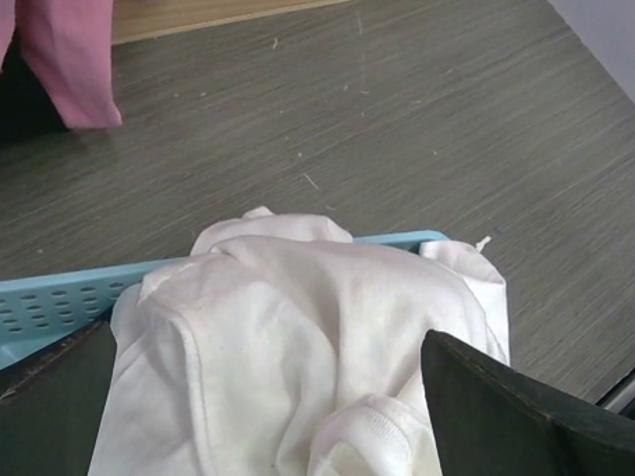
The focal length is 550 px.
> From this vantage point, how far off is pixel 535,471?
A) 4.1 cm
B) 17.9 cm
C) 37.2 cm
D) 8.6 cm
D) 8.6 cm
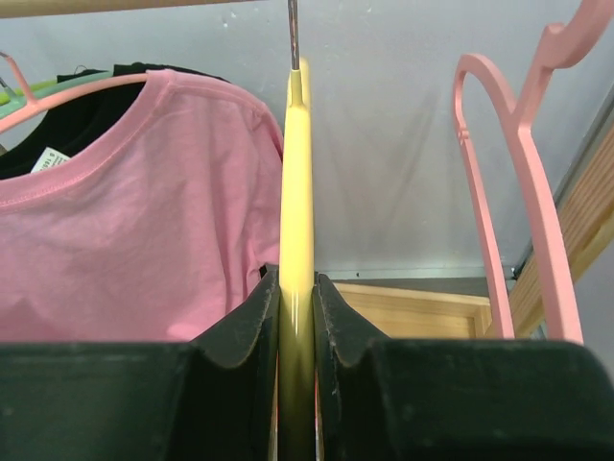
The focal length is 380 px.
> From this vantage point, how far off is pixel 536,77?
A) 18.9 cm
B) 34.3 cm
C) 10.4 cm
A) 18.9 cm
